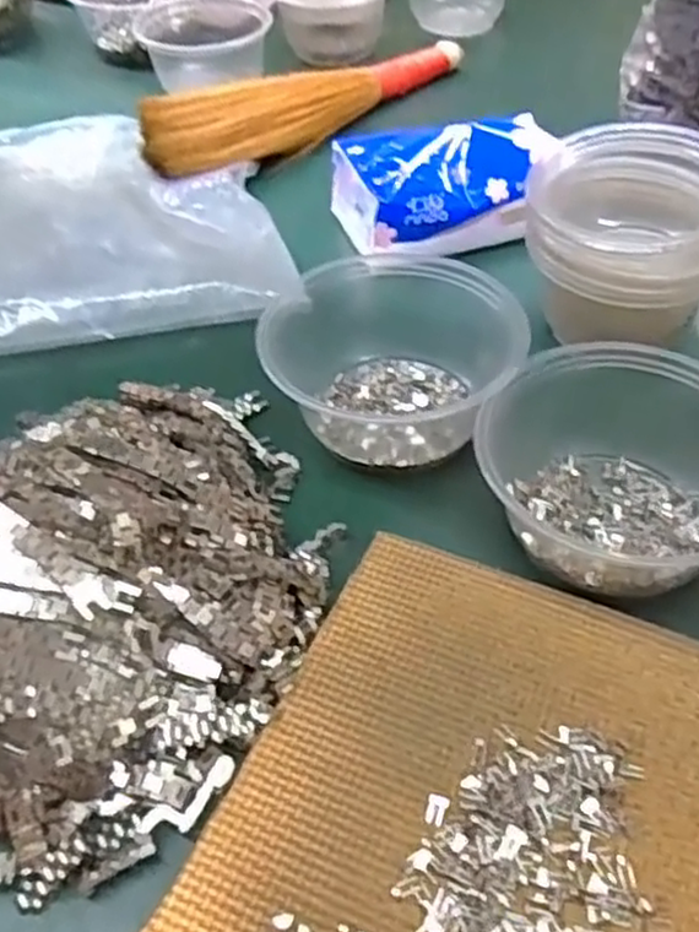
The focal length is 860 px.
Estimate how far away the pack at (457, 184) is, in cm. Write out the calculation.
Opposite edges: (331, 179), (553, 150)
True span: about 15.1 cm
Span in the image = sqrt((553 - 331)^2 + (179 - 150)^2) = 224 px
Distance from the camera = focal length * true span / span in the image = 860 * 15.1 / 224 = 58.0 cm
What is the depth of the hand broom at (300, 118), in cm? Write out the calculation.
Opposite edges: (139, 125), (460, 63)
True span: about 26.3 cm
Span in the image = sqrt((460 - 139)^2 + (125 - 63)^2) = 327 px
Distance from the camera = focal length * true span / span in the image = 860 * 26.3 / 327 = 69.2 cm
